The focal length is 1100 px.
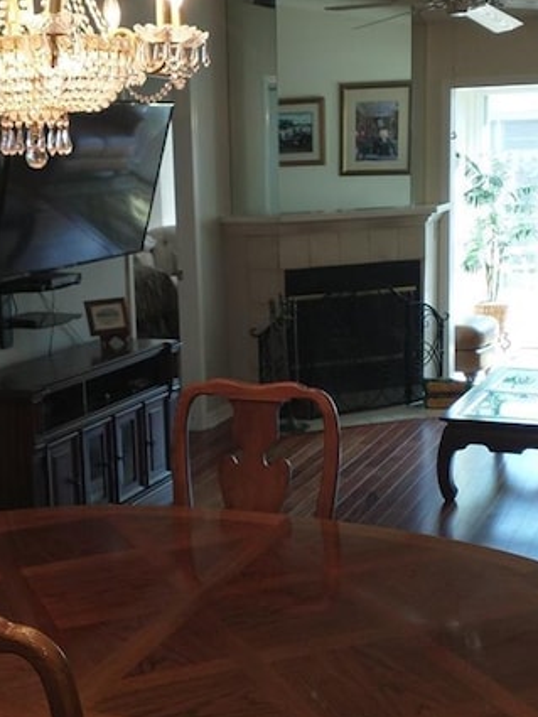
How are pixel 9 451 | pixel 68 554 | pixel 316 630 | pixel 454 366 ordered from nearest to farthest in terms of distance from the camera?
pixel 316 630 < pixel 68 554 < pixel 9 451 < pixel 454 366

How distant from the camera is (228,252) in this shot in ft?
22.4

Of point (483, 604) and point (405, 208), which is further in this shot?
point (405, 208)

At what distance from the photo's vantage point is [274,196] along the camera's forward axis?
22.3ft

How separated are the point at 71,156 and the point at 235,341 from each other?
2.73m

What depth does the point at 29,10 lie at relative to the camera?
246cm

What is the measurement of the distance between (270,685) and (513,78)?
633 centimetres

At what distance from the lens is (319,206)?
7.06 meters

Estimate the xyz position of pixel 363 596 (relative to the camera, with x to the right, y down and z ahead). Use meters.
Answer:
(0.18, 0.46, 2.14)

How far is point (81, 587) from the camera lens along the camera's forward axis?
222cm

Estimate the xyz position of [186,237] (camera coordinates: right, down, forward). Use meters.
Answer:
(-0.49, -0.72, 6.49)

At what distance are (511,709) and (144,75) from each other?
167 centimetres

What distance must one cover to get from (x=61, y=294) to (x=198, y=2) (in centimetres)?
219

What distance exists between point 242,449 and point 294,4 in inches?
172

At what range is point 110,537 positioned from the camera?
2.51 metres

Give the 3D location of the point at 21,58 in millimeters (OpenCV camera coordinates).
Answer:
(-539, -652, 2358)

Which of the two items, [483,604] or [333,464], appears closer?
[483,604]

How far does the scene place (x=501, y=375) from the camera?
6.06 metres

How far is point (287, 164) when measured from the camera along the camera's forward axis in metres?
6.88

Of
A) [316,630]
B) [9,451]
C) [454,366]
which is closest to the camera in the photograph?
[316,630]

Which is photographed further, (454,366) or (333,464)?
(454,366)

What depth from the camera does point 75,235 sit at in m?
4.63

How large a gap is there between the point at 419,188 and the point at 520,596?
5820 mm
